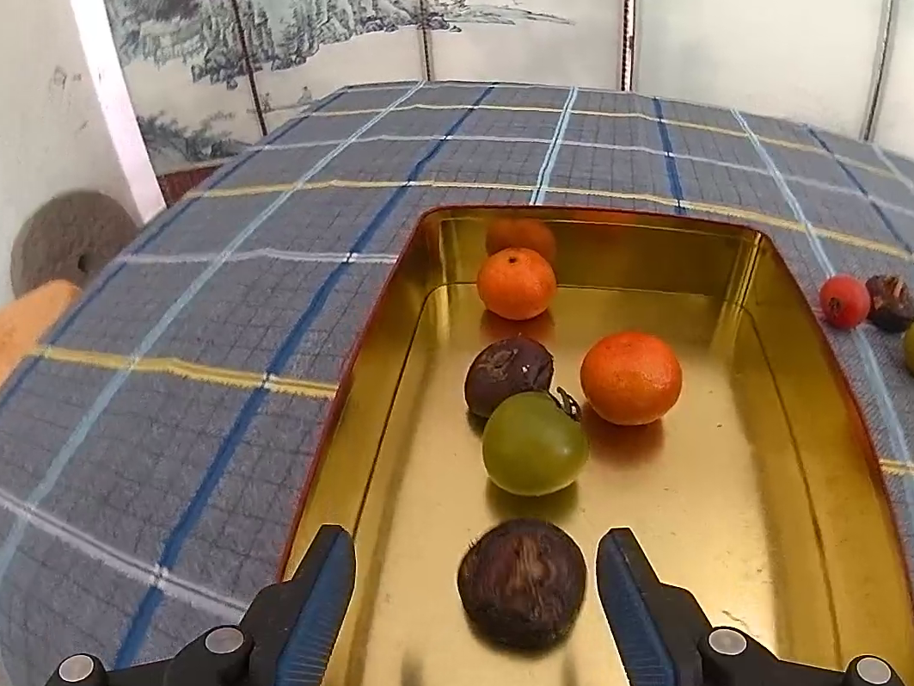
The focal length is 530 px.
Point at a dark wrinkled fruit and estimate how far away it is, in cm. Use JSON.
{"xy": [523, 584], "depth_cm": 14.4}
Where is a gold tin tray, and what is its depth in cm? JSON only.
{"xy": [772, 591], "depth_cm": 15.7}
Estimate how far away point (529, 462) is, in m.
0.17
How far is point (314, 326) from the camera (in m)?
0.27
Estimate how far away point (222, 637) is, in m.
0.07
